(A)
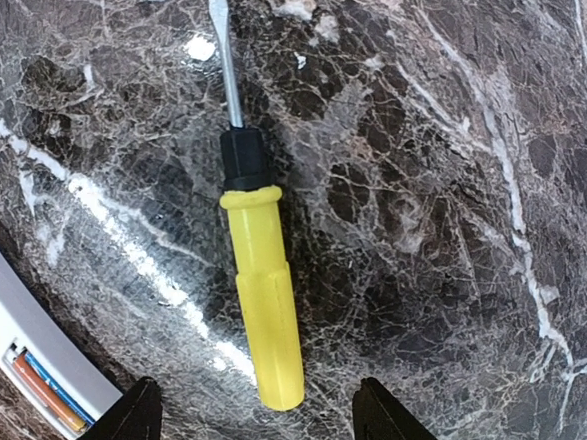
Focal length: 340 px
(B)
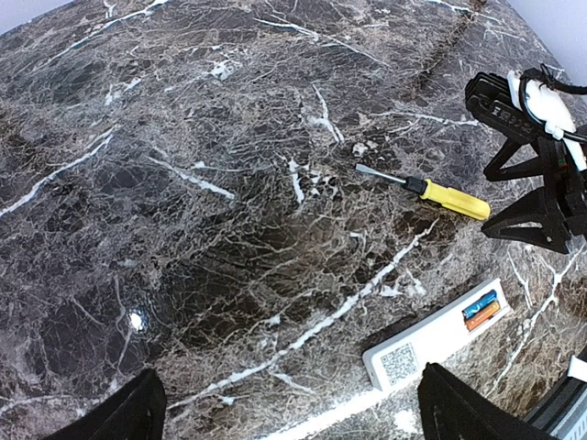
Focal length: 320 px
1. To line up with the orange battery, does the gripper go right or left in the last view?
right
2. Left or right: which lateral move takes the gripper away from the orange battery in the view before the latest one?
right
